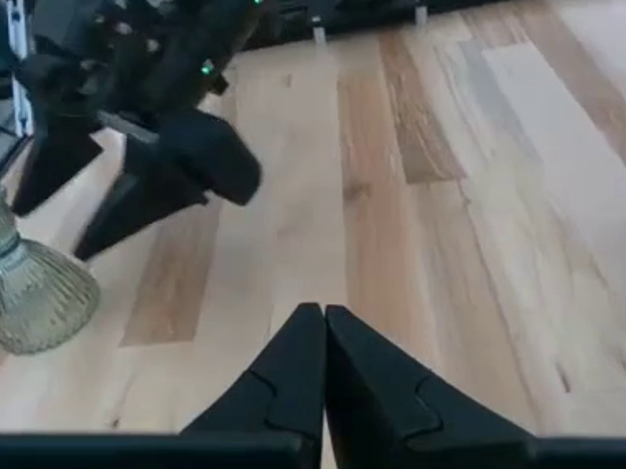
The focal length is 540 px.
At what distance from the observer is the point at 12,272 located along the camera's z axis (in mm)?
297

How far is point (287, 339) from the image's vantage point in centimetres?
8.6

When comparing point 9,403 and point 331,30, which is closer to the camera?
point 9,403

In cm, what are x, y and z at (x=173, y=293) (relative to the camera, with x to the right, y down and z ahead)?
(-8.6, 3.7, 32.6)

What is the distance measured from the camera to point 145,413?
0.868 feet

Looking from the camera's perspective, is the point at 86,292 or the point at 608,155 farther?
the point at 608,155

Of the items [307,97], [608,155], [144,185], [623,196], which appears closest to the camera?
[144,185]

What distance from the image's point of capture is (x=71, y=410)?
273 mm

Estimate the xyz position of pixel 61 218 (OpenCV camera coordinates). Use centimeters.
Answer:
(-20.0, -1.3, 41.2)

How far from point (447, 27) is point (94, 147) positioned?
1.211 ft

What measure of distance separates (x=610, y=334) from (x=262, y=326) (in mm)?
169

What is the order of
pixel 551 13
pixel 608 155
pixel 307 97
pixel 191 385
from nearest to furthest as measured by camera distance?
1. pixel 191 385
2. pixel 608 155
3. pixel 307 97
4. pixel 551 13

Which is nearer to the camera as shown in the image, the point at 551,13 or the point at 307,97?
the point at 307,97

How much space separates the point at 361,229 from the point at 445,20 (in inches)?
12.74

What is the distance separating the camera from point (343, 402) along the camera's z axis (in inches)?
3.23

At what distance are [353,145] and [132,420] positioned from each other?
0.253 m

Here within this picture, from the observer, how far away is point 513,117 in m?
0.405

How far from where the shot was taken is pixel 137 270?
0.348 metres

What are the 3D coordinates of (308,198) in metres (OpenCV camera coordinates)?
(-0.003, -0.025, 0.374)

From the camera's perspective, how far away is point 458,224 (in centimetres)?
32.9

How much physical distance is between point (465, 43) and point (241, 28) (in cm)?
27.6

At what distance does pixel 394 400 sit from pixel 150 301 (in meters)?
0.281

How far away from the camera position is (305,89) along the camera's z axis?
50.0 cm
